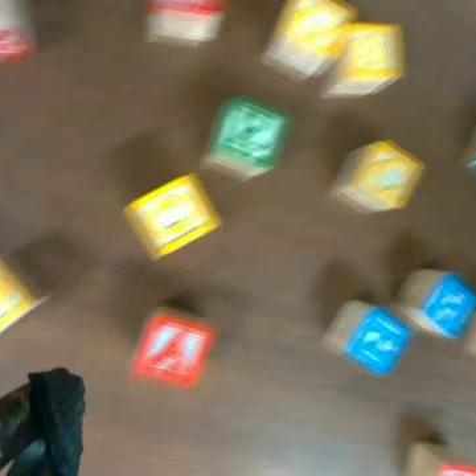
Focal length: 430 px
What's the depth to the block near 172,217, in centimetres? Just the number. 21.3
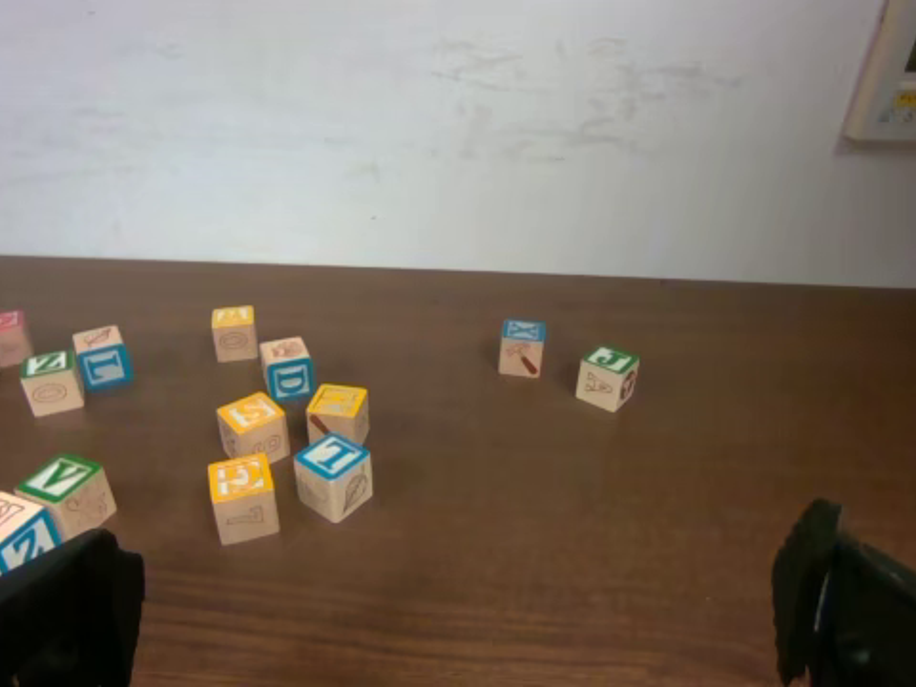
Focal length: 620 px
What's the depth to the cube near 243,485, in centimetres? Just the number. 31.0
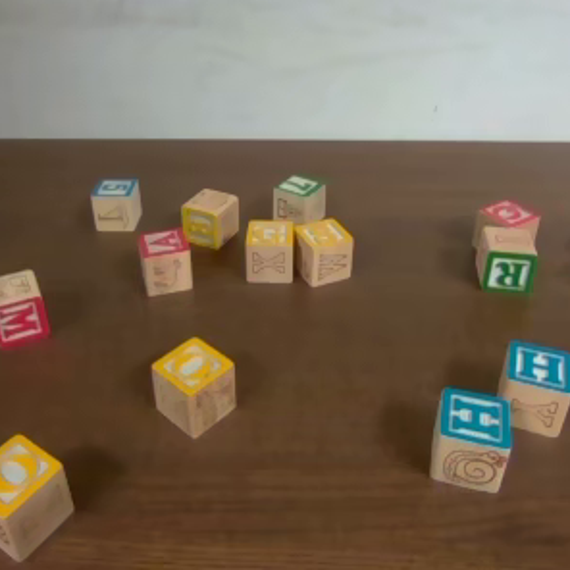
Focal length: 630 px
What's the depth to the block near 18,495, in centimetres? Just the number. 24.5
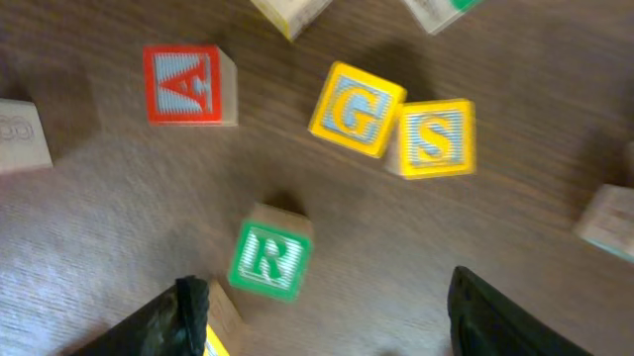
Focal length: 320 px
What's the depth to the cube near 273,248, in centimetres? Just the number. 13.8
